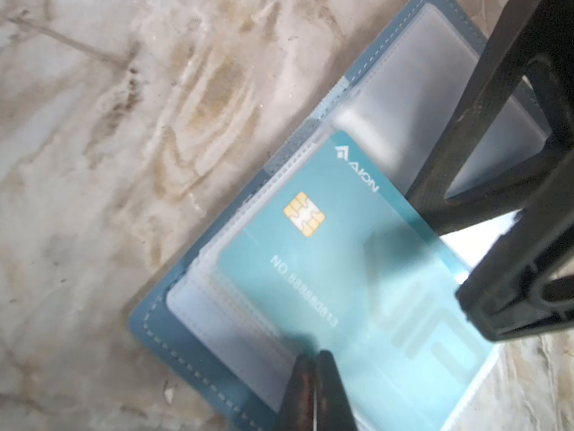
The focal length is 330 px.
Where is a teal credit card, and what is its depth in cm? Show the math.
Pixel: (343, 271)
Edges: (273, 197), (468, 390)
Apparent span = √((468 - 273)² + (390 - 197)²) = 274 px
True span ≈ 8.6 cm
Distance = focal length · true span / apparent span = 330 · 8.6 / 274 = 10.4 cm
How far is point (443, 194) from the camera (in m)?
0.110
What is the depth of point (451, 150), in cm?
10.5
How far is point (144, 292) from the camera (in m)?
0.096
